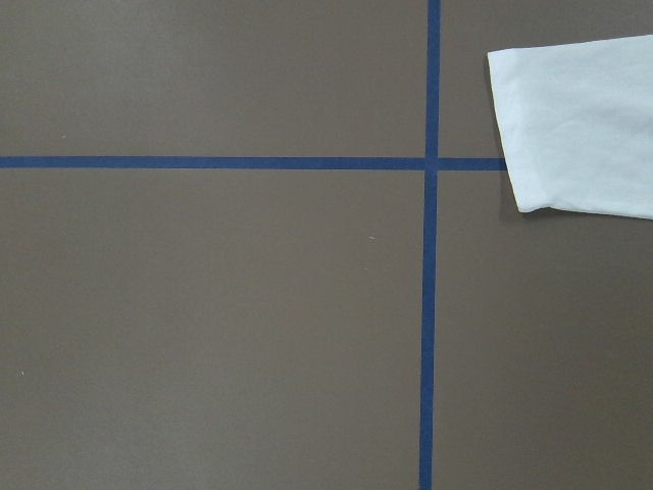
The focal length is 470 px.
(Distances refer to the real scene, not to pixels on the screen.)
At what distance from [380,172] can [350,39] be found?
0.111m

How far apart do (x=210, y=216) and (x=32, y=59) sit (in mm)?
212

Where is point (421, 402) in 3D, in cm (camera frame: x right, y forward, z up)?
(7.4, 37.1, -12.1)

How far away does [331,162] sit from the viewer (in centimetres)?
38.3

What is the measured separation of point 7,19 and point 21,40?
24 millimetres

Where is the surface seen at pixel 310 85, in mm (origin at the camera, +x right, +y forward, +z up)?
(-13, 386, 132)

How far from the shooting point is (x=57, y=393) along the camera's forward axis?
40.0 cm

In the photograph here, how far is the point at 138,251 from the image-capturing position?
1.301 feet

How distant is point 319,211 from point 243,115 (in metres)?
0.102

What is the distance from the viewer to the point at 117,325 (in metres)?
0.396

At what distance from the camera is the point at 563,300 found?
0.363m

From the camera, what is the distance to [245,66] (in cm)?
39.2

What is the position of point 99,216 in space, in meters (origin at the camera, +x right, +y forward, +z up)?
(-0.192, 0.400, 0.026)

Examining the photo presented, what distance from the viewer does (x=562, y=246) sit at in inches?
14.35

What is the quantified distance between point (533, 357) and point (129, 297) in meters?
0.328

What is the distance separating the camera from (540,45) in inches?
14.58

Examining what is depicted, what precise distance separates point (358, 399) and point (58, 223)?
292mm

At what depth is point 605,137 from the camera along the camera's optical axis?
1.191 feet

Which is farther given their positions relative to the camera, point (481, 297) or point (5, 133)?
point (5, 133)

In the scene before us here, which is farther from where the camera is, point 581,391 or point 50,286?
point 50,286
